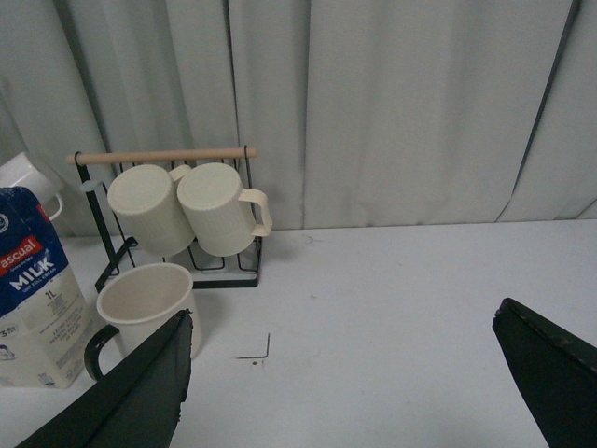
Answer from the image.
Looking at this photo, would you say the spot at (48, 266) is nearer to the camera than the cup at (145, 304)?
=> Yes.
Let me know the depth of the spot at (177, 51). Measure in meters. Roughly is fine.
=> It's 0.46m away.
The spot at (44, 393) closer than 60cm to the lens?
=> Yes.
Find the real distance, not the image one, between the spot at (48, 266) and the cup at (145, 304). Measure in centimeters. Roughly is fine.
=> Close to 11cm.
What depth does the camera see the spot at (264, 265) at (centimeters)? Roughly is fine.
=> Depth: 56cm.
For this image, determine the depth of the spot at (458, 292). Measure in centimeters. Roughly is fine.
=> It's roughly 50cm from the lens.
